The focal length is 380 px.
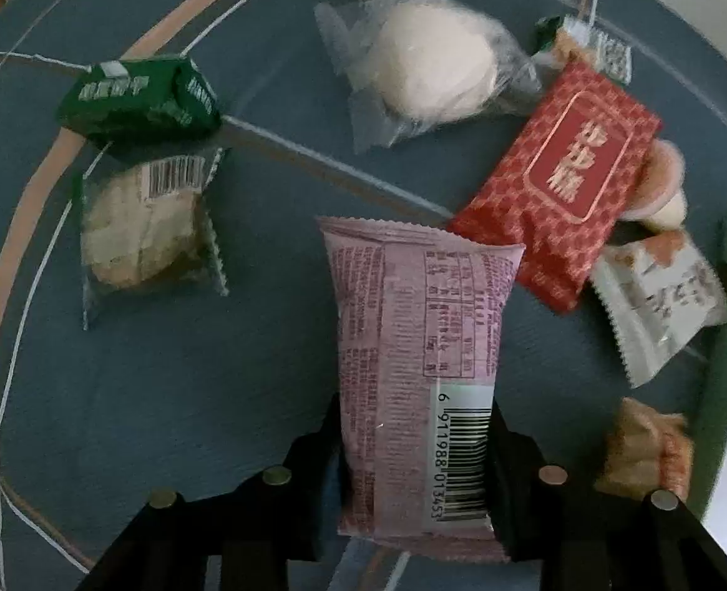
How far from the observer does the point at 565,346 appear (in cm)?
14.2

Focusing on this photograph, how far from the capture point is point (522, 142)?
0.456 feet

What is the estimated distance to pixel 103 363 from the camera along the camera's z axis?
132mm

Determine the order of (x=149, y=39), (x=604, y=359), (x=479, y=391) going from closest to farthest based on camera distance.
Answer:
(x=479, y=391) → (x=604, y=359) → (x=149, y=39)

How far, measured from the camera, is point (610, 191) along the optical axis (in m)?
0.132

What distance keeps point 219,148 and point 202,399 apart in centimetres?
10.4

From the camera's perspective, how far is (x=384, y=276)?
0.305 feet

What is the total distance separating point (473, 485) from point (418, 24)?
15.7 centimetres

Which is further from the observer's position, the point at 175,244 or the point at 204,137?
the point at 204,137

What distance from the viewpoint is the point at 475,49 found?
0.126 m

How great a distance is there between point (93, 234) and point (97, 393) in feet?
0.211

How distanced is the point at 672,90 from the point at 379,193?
24.8 centimetres

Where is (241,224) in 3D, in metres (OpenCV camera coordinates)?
(-0.049, -0.028, 0.146)

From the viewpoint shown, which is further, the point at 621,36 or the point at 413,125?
the point at 621,36

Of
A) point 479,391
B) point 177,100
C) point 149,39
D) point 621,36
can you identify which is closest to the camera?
point 479,391

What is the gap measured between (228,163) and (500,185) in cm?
11.3

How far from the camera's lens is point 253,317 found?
139 millimetres

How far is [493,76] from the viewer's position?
5.32 inches

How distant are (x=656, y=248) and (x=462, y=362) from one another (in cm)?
12.4

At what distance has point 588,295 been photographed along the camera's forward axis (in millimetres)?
146

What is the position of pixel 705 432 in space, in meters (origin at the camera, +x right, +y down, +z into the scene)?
(0.166, 0.068, 0.123)

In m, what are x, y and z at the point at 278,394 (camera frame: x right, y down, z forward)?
(-0.031, 0.035, 0.134)

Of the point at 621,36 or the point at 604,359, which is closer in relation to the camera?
the point at 604,359
